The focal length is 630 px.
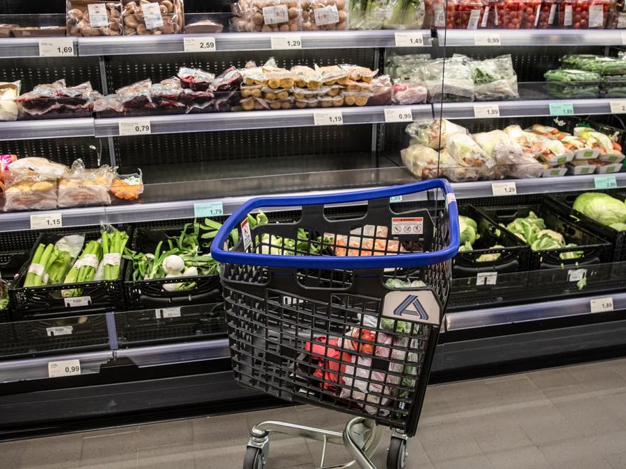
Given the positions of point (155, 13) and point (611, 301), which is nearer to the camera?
point (155, 13)

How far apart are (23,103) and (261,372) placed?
1613mm

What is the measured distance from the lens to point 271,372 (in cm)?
167

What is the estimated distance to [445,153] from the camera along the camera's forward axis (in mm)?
2995

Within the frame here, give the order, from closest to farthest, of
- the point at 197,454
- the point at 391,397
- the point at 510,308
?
the point at 391,397 < the point at 197,454 < the point at 510,308

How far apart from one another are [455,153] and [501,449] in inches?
52.1

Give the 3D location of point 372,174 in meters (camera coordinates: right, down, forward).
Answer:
(0.28, -0.28, 2.97)

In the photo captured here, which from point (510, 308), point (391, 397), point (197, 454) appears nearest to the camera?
point (391, 397)

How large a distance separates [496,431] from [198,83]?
6.21 ft

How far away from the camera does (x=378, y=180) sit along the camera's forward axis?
289 centimetres

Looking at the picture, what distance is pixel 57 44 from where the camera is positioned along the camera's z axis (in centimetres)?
243

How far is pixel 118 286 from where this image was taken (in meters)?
2.51

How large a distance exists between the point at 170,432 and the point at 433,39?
200 centimetres

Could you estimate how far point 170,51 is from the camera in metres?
2.50

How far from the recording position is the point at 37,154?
3063mm

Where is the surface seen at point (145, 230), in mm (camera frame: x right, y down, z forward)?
(-764, -19, 2887)

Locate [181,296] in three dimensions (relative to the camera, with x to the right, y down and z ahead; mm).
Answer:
(-532, 250, 2553)

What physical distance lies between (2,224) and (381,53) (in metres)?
1.95

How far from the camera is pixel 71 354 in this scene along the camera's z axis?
2494 mm

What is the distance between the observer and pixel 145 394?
2640 millimetres

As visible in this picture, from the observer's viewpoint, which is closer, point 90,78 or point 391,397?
point 391,397

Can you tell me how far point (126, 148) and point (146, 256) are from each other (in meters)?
0.69

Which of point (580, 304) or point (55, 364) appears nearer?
point (55, 364)
